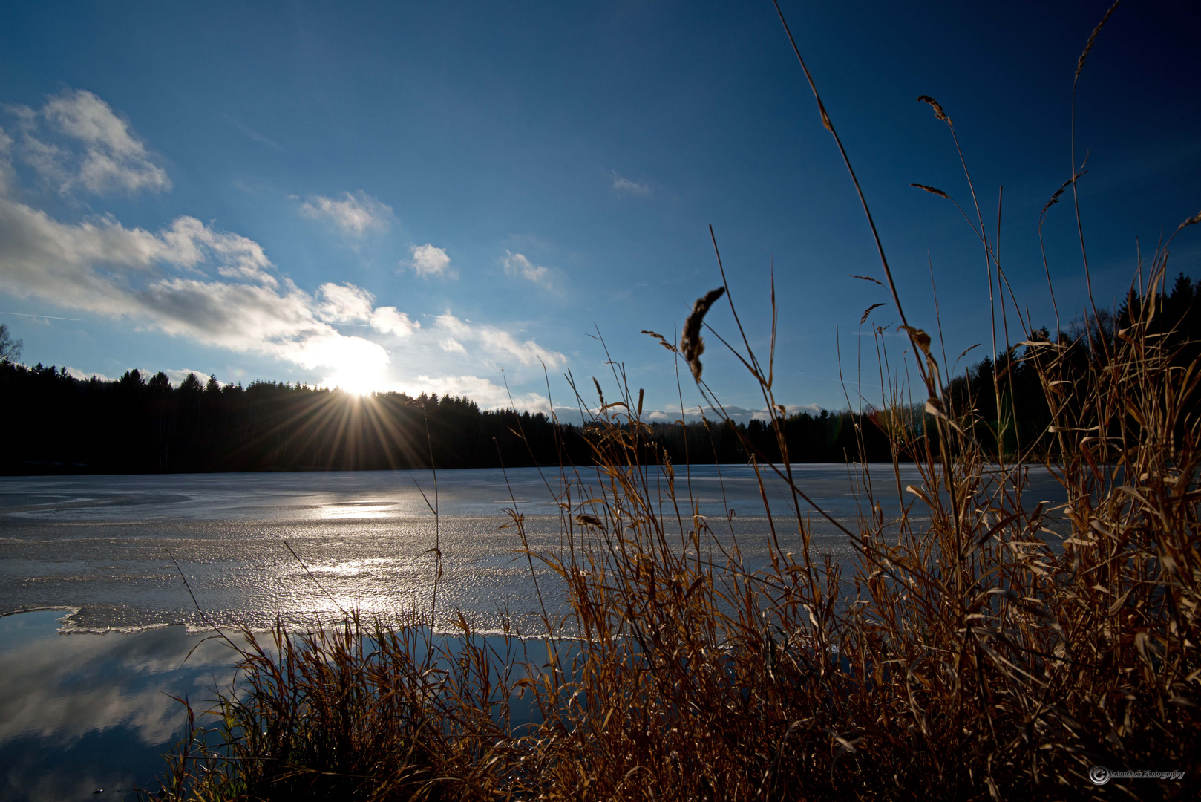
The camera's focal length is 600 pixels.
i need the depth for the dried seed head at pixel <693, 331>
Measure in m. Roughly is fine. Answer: Approx. 0.53m
